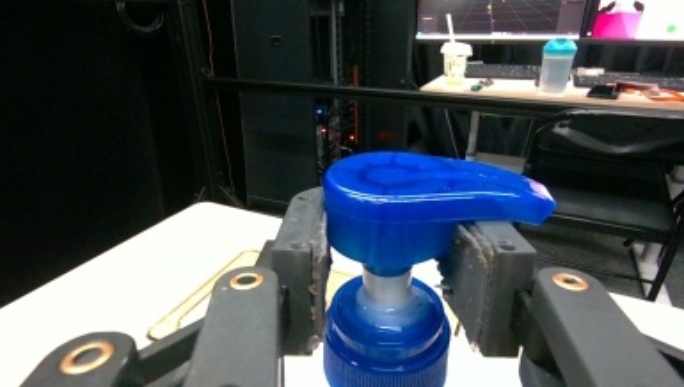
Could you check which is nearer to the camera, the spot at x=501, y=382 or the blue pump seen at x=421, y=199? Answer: The closer one is the blue pump seen at x=421, y=199.
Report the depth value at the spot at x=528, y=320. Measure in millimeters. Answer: Close to 69mm.
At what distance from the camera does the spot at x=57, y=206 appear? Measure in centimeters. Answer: The camera is 125.9cm from the spot at x=57, y=206.
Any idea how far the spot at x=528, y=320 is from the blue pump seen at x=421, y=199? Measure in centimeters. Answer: I'd say 3.0cm.
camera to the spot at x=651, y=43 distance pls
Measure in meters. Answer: Estimated at 1.253m.
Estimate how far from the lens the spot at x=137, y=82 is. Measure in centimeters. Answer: 143.9cm or so.
